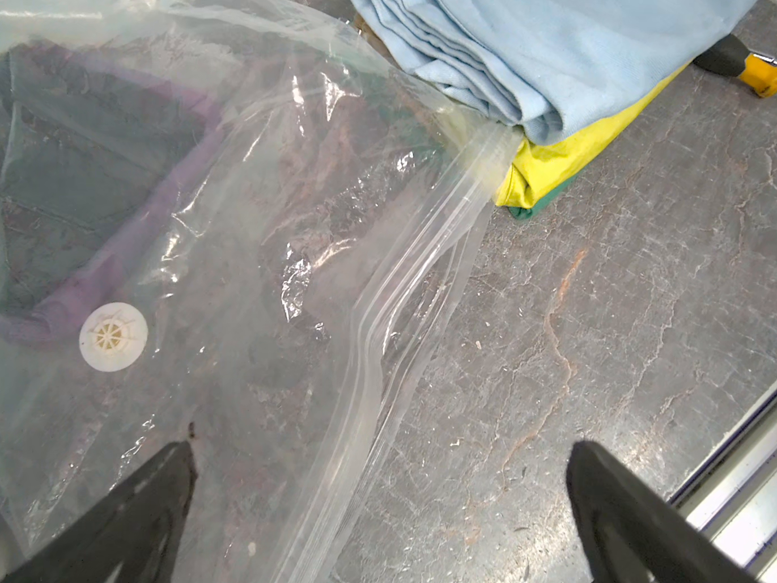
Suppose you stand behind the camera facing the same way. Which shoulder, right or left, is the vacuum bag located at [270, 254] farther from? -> right
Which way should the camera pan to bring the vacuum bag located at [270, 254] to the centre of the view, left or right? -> left
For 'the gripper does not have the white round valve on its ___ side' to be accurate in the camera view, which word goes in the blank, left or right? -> right
